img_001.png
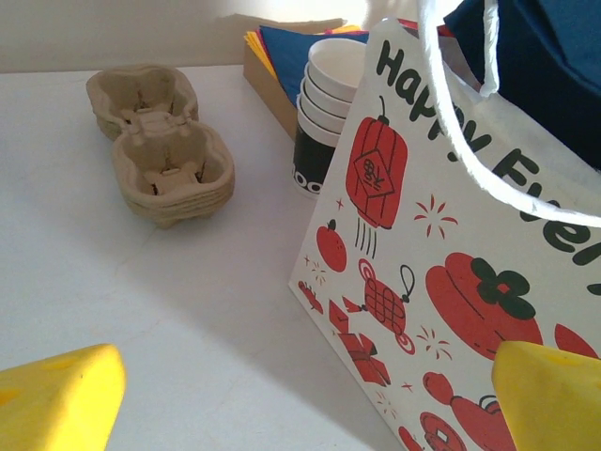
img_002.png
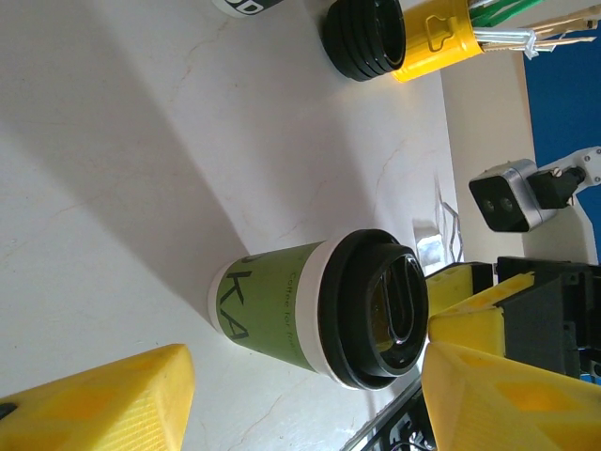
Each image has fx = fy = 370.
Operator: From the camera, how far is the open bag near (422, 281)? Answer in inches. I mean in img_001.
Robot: 7.7 inches.
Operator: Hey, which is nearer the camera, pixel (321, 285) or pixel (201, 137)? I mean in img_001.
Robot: Pixel (321, 285).
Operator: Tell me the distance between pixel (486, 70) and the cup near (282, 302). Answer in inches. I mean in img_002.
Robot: 26.8 inches.
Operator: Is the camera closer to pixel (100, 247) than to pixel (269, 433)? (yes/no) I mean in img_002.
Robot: Yes.
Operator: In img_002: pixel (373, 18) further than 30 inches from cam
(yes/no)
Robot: No.
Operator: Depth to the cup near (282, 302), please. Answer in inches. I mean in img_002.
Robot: 7.9 inches.
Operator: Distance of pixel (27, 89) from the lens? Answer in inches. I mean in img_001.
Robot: 18.6 inches.
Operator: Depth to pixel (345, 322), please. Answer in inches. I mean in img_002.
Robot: 7.1 inches.
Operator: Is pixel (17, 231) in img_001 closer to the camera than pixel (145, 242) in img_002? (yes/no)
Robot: No.
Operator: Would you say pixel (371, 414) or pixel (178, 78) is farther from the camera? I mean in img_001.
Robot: Pixel (178, 78).
